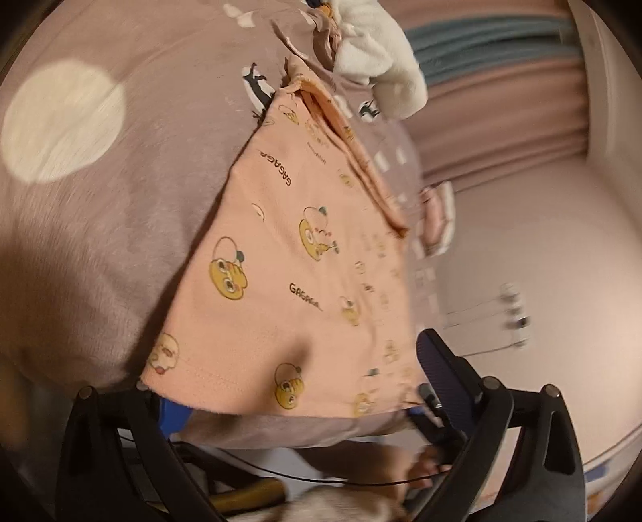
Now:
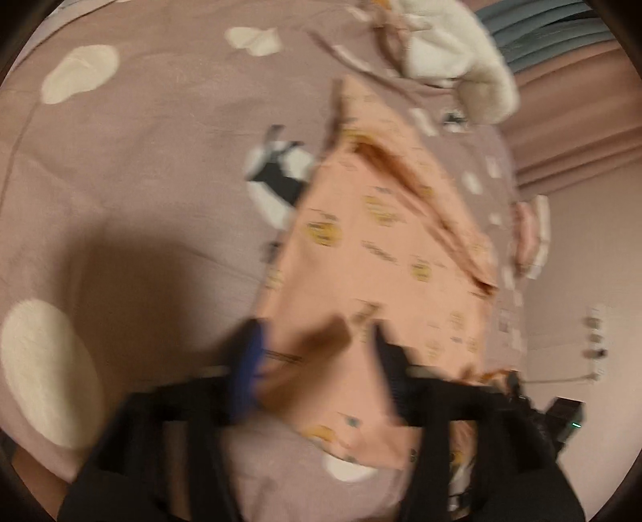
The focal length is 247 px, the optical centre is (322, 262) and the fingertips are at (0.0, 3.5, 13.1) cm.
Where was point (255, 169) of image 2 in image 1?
[245, 75]
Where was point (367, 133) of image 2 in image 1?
[309, 80]
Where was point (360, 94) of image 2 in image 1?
[303, 65]
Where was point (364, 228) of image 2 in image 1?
[306, 137]
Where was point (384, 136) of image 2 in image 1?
[319, 88]
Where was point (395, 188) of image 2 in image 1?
[325, 128]
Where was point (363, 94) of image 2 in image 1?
[305, 66]
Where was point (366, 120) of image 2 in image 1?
[307, 76]
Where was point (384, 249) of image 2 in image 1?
[321, 155]
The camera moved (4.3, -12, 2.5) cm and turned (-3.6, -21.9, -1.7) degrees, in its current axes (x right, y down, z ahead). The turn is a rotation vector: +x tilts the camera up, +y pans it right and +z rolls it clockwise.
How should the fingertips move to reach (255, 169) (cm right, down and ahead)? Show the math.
Same point in image 1: (245, 75)
Lens distortion: too large to triangulate
Depth ≈ 14.5 cm
Right of the camera ≈ -4.2 cm
Down from the camera ≈ -5.9 cm
Offset = (right, down, depth) - fingertips = (-4.2, -5.9, 14.5) - (0.0, 3.5, 13.1) = (-4.2, -9.4, 1.4) cm
Between the fingers? no
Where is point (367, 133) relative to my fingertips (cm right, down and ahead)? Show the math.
Same point in image 1: (309, 80)
Lens distortion: too large to triangulate
Depth ≈ 18.5 cm
Right of the camera ≈ 3.8 cm
Down from the camera ≈ -10.9 cm
Offset = (right, down, depth) - fingertips = (3.8, -10.9, 18.5) - (0.0, 3.5, 13.1) = (3.8, -14.4, 5.4) cm
Between the fingers? no
